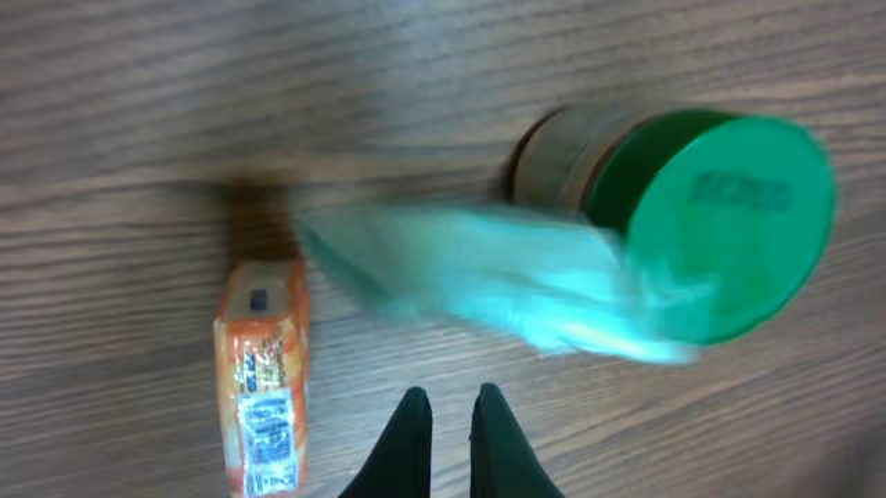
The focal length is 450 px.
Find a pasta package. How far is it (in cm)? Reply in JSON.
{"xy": [259, 332], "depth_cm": 13.5}
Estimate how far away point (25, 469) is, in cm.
19.0
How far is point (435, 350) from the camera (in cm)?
21.2
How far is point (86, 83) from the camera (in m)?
0.148
